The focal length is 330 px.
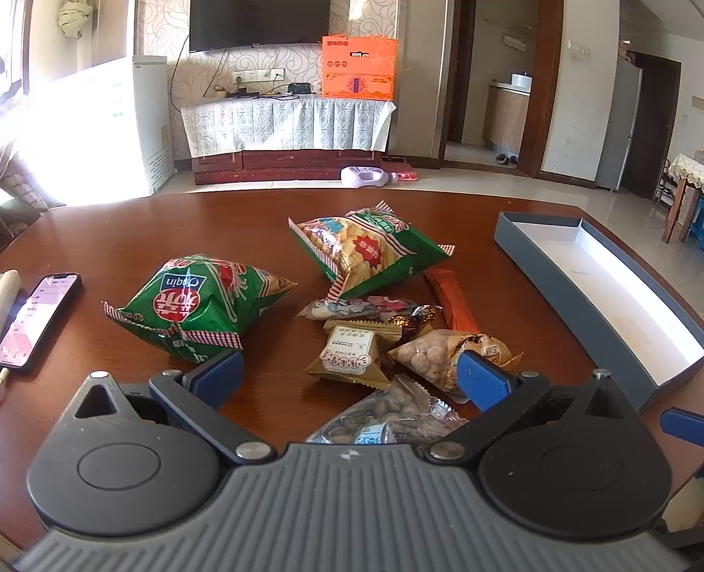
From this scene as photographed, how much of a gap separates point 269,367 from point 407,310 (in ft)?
0.40

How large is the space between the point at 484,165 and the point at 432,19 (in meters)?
1.34

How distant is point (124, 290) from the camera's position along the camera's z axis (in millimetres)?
297

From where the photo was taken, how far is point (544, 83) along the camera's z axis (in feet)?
6.90

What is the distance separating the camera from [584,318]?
0.26m

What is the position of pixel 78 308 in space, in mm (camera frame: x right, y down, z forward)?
(-296, 36, 264)

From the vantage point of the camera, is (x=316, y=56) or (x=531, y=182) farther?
(x=531, y=182)

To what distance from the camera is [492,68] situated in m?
3.01

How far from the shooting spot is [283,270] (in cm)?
34.6

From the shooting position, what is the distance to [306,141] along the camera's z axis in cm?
179.1

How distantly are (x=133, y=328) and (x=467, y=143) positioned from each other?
3933 millimetres

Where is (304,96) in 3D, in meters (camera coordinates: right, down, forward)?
(-0.281, -1.054, 1.719)

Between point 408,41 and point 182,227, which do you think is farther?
point 408,41

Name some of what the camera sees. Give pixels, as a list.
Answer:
- clear nut bag (387, 417)

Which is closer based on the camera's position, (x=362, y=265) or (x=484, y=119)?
(x=362, y=265)

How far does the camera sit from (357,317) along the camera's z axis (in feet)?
0.88

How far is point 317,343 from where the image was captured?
0.27 meters

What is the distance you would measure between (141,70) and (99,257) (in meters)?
1.66
